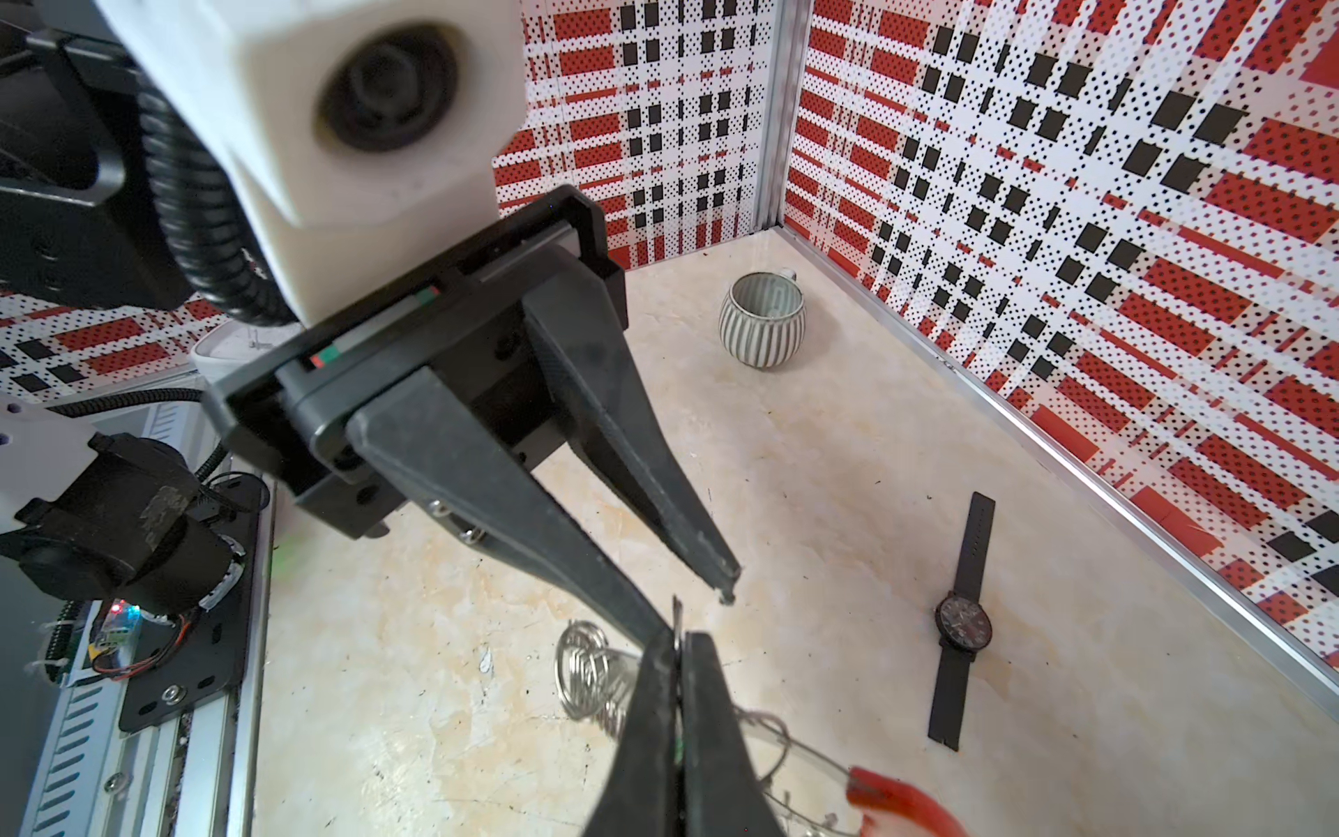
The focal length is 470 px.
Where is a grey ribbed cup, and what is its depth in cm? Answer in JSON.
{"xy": [774, 323], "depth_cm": 51.1}
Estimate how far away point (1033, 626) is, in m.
0.384
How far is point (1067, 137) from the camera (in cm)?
42.8
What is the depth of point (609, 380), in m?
0.117
